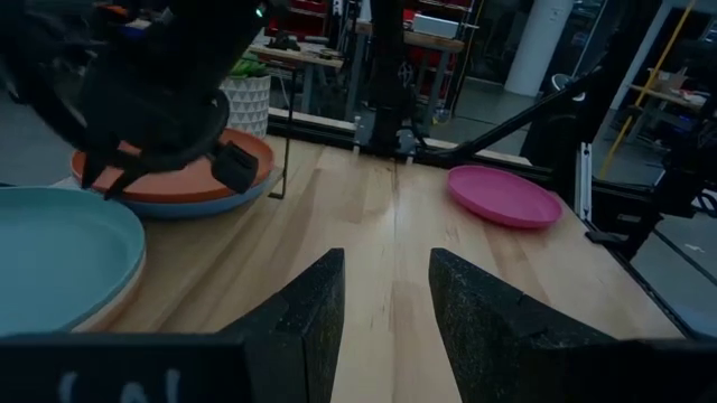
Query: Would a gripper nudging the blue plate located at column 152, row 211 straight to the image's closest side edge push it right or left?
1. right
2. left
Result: 2.
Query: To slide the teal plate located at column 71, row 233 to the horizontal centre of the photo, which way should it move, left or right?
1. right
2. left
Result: 1.
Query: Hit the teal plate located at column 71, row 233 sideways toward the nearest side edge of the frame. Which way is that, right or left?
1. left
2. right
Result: 1.
